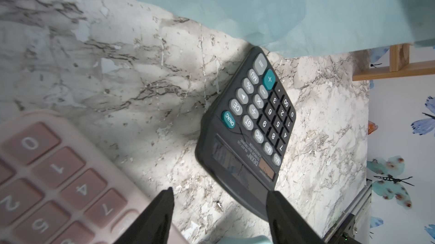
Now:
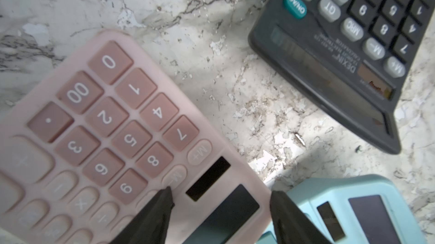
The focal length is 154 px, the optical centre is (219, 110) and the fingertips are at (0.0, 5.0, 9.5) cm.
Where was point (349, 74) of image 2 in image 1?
[254, 167]
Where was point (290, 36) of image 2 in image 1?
[224, 143]
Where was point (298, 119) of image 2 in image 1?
[220, 190]
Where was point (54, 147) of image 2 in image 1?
out of view
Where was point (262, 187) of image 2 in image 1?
out of view
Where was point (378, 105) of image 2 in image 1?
[266, 186]
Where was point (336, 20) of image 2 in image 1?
[251, 130]
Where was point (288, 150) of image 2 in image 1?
[210, 217]
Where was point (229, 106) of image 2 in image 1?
[166, 186]
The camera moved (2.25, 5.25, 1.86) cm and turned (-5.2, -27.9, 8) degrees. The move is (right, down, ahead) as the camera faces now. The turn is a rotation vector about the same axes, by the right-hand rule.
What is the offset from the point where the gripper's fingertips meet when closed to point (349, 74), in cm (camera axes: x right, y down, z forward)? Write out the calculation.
Same point in image 1: (254, 167)
Lens distortion: small, but non-square pixels can throw off triangulation
Depth ~ 9.8 cm
Right of the camera = (x - centre x) * depth / focal length = (349 - 219) * 9.8 / 154 = 8.3 cm
Down from the camera = (y - centre y) * depth / focal length = (74 - 110) * 9.8 / 154 = -2.3 cm
Offset = (right, down, depth) - fingertips = (8.3, -2.3, 9.8) - (0.0, 5.0, 9.5) = (8.3, -7.3, 0.3) cm
Between the fingers? no
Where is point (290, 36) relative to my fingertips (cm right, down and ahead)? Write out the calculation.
Same point in image 1: (224, 143)
Lens distortion: small, but non-square pixels can throw off triangulation
Depth ~ 9.2 cm
Right of the camera ~ 4.3 cm
Down from the camera ~ -4.1 cm
Offset = (right, down, depth) - fingertips = (4.3, -4.1, 9.2) - (0.0, 5.0, 9.5) = (4.3, -9.1, -0.3) cm
Between the fingers? no
